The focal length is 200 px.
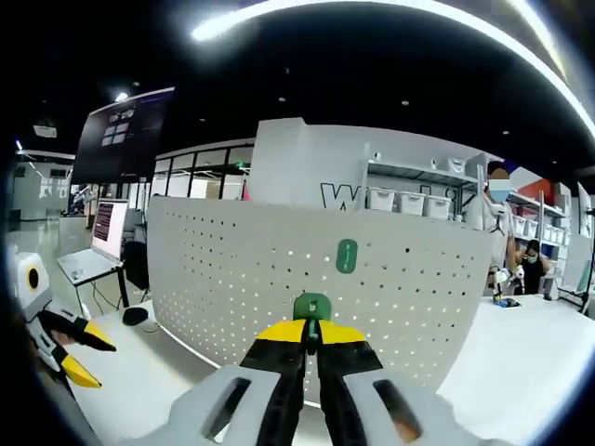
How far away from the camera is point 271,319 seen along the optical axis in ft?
0.925

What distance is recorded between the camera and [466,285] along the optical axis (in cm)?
19.9

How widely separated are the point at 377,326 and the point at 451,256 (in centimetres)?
13.8

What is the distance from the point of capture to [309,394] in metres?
0.270

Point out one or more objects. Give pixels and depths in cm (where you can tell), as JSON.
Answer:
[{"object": "white worktop", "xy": [521, 353]}, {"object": "small green plastic hook", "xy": [311, 307], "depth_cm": 12.4}, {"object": "white perforated mounting panel", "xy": [279, 279], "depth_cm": 27.5}]

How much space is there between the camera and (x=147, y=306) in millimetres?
462

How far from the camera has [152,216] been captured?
37.8cm

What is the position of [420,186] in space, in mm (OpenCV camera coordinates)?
(1486, -553, 2266)

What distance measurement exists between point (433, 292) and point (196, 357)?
0.504m

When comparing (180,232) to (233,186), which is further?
(233,186)

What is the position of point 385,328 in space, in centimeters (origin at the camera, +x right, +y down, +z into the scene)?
(10.7, 14.0, 23.3)

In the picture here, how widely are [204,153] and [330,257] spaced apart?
15.532ft

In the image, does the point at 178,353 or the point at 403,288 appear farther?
the point at 178,353

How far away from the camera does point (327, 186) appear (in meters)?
2.590

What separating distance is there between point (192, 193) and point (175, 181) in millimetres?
890

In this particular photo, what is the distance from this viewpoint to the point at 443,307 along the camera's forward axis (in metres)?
0.209

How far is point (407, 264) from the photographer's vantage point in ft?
0.738

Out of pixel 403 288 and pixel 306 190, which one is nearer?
pixel 403 288
